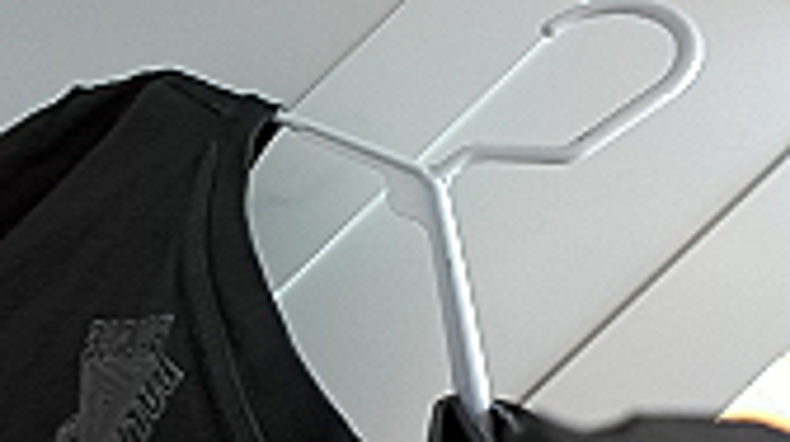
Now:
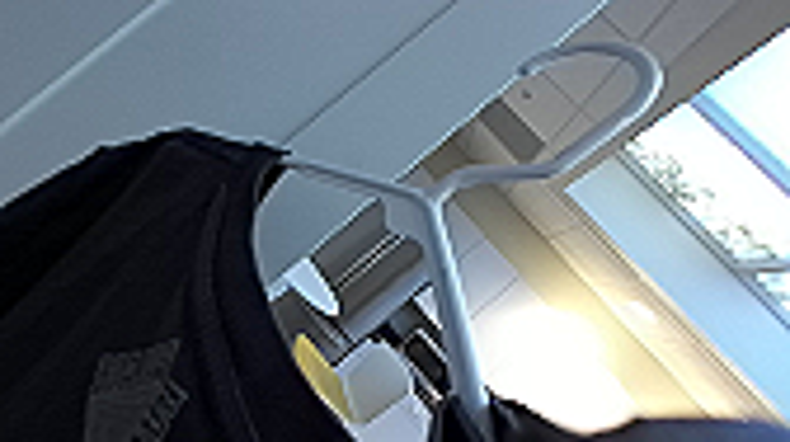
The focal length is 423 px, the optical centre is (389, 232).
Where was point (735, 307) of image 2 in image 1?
out of view
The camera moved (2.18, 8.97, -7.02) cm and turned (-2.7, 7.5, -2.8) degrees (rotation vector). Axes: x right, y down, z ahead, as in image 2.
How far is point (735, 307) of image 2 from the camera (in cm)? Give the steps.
Same point in image 1: out of view, so can't triangulate
Estimated depth ≈ 333.4 cm
